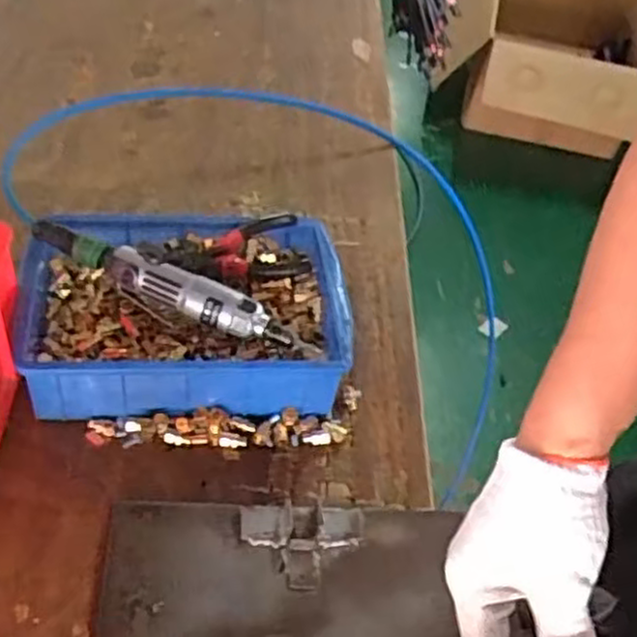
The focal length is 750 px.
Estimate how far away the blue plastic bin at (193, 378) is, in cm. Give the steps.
Edges: (14, 320), (352, 307)
Physical size ~ 32.1 cm
Size in pixels = sqrt((352 - 14)**2 + (320 - 307)**2) = 338 px
Distance from the camera = focal length * physical size / size in pixels = 750 * 32.1 / 338 = 71.2 cm
